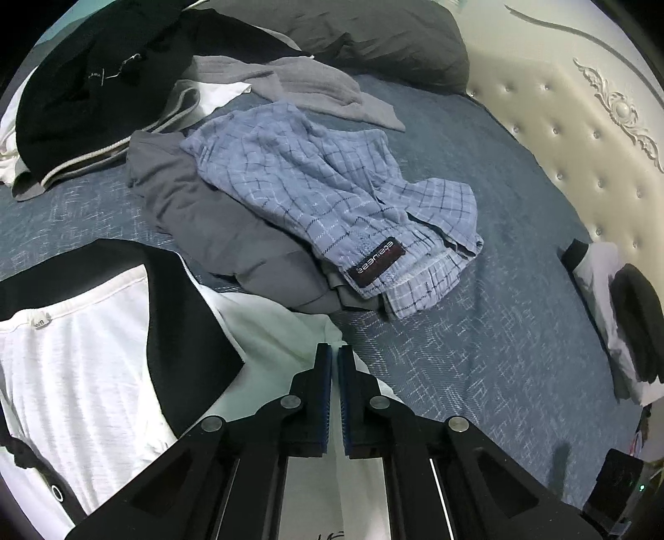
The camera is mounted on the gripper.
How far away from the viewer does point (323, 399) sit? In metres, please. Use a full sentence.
Along the camera's viewing axis, point (323, 399) is 0.082 m out.
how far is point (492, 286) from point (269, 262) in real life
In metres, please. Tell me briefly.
Straight-line distance, point (269, 262) to point (492, 286): 0.223 m.
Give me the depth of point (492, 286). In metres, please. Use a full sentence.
In this image, the depth of point (492, 286) is roughly 0.231 m.
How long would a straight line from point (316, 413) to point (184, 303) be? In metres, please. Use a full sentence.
The actual distance between point (316, 413) and point (184, 303) is close to 0.093 m.
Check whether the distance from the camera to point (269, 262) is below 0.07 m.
No.
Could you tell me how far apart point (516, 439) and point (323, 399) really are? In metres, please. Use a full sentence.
A string stretched from point (516, 439) to point (323, 399) would measure 0.215 m.
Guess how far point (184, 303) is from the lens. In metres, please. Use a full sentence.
In this image, the depth of point (184, 303) is roughly 0.121 m.
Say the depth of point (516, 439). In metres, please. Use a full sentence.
Along the camera's viewing axis, point (516, 439) is 0.157 m out.
